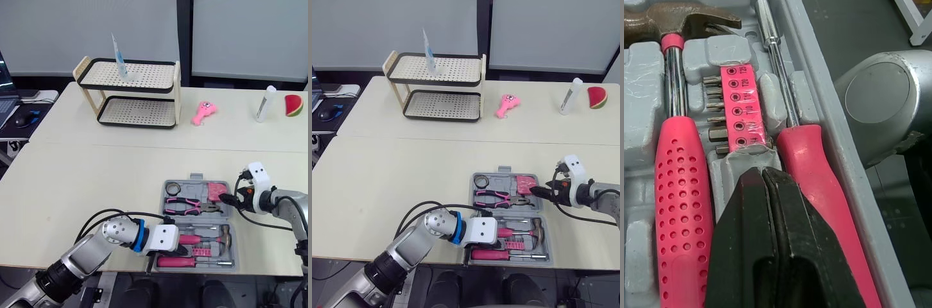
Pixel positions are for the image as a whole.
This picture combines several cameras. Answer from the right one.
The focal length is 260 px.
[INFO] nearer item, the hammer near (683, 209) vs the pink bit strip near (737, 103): the hammer
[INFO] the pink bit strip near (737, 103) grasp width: 1.6 cm
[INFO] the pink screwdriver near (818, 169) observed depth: 10.0 cm
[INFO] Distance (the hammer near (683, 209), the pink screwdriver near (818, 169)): 5.3 cm
